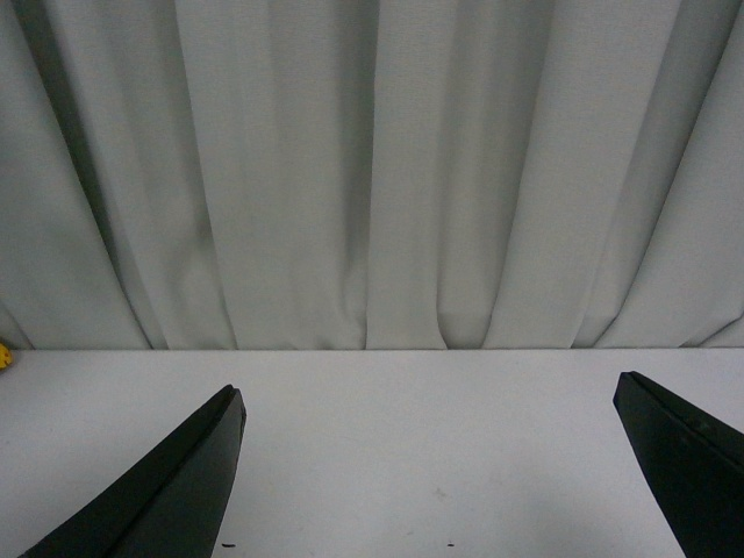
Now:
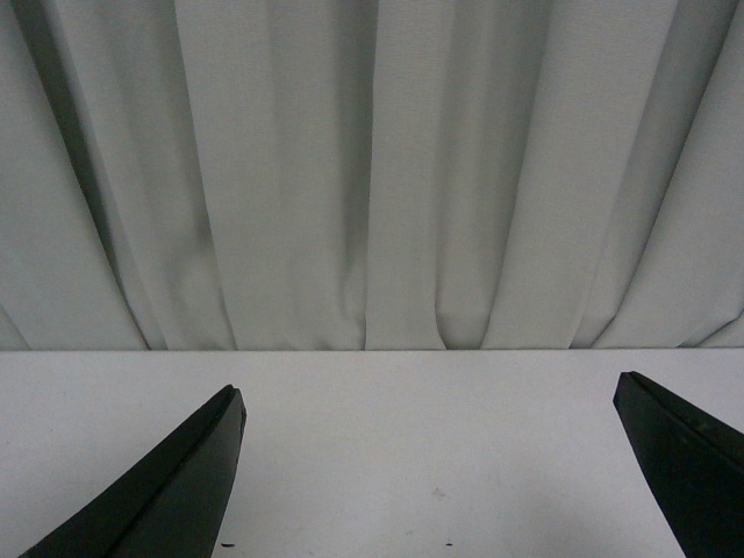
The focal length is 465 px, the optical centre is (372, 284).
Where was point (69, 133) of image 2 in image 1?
[69, 131]
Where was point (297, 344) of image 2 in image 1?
[297, 344]
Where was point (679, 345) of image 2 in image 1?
[681, 345]
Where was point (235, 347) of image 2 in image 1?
[236, 346]
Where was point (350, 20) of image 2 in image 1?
[352, 18]
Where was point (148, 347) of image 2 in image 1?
[150, 346]
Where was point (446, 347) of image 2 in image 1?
[448, 346]
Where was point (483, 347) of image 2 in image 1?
[484, 346]
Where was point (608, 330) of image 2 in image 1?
[610, 330]
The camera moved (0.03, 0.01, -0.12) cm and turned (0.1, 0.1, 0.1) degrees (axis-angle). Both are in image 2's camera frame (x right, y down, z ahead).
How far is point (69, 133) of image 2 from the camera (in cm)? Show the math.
In image 1: (69, 131)
Lens distortion: small
With the camera's turn undone = (69, 131) rotated by (-0.1, -0.1, -0.1) degrees = (68, 132)
Disparity in x = 68 - 69 = -1 px, too small to triangulate
Depth ≈ 37.9 cm
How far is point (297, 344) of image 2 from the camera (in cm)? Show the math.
In image 1: (297, 344)
Lens distortion: small
With the camera's turn undone = (297, 344) rotated by (-0.1, -0.1, -0.1) degrees = (296, 345)
Disparity in x = 296 - 297 = -1 px, too small to triangulate
Depth ≈ 50.5 cm
